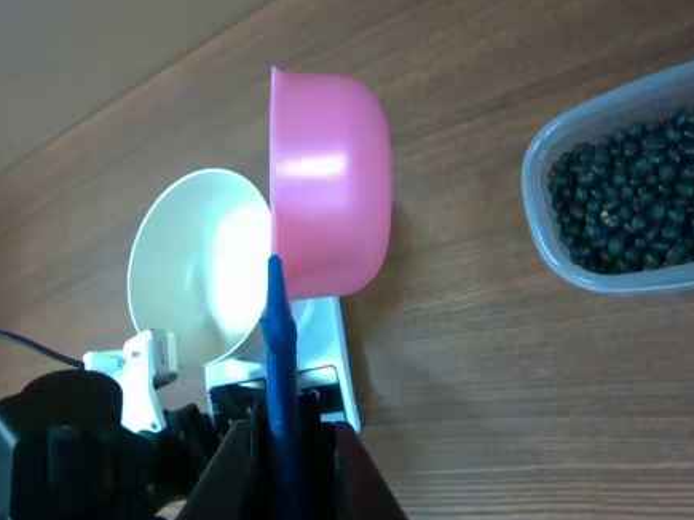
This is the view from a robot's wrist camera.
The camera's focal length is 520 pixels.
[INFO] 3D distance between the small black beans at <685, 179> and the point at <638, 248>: 4.5 centimeters
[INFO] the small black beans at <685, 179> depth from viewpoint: 31.1 centimeters
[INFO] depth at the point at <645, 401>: 35.0 centimeters
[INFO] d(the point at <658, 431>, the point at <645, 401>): 1.9 centimeters
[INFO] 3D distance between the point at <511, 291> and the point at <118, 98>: 58.2 centimeters
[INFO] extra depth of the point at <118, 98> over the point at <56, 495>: 41.9 centimeters
